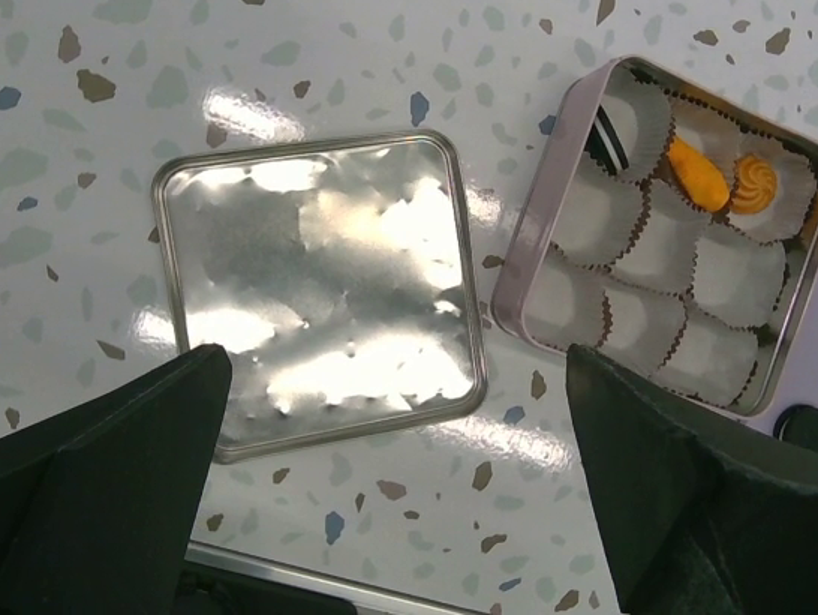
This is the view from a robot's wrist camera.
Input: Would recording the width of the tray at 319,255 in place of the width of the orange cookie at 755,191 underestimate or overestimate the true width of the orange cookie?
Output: Overestimate
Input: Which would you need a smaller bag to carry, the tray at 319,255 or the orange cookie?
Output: The orange cookie
